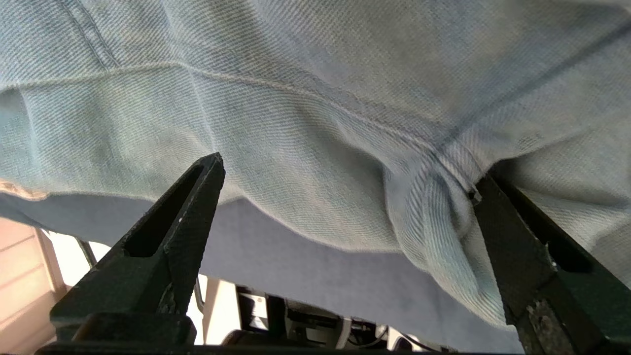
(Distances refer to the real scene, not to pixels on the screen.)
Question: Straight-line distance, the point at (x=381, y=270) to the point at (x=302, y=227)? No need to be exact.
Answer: Roughly 8 cm.

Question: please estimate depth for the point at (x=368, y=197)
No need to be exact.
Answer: Roughly 13 cm.

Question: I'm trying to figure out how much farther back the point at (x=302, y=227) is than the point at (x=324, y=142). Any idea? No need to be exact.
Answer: Roughly 2 cm.

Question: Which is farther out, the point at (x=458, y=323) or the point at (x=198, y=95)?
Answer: The point at (x=458, y=323).

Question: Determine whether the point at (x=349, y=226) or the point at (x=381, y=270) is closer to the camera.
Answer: The point at (x=349, y=226).

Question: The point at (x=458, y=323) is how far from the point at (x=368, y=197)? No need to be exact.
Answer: Roughly 13 cm.

